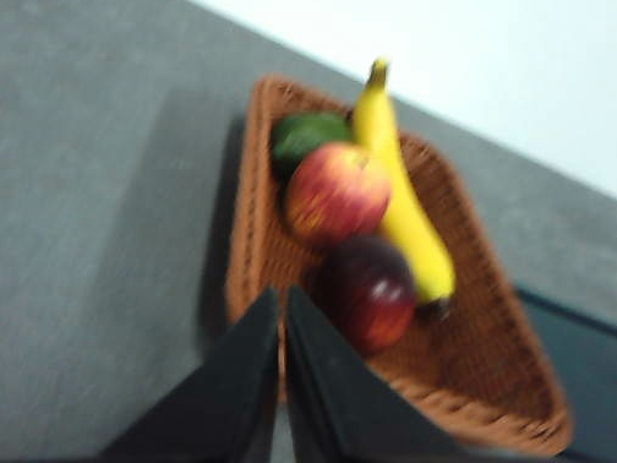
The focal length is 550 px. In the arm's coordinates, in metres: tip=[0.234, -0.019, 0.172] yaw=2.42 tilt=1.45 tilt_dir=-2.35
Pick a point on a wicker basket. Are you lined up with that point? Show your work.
Wicker basket: at (475, 371)
Going straight down, the gripper lands: below the image
Error right in the image ≈ 0.181 m
Error up in the image ≈ 0.145 m
Image right, in the arm's axes = (cos(yaw), sin(yaw)) = (cos(2.42), sin(2.42)) = (-0.751, 0.661)
Image up, in the arm's axes = (-sin(yaw), cos(yaw)) = (-0.661, -0.751)
Move = error right * image right + error up * image up = 0.181 * (-0.751, 0.661) + 0.145 * (-0.661, -0.751) = (-0.232, 0.011) m
Goal = tip + move = (0.234, -0.019) + (-0.232, 0.011) = (0.002, -0.008) m
Length of the move = sqrt((-0.232)^2 + 0.011^2) = 0.232 m
Lined up (within 0.02 m)? 0.232 >= 0.02, so no
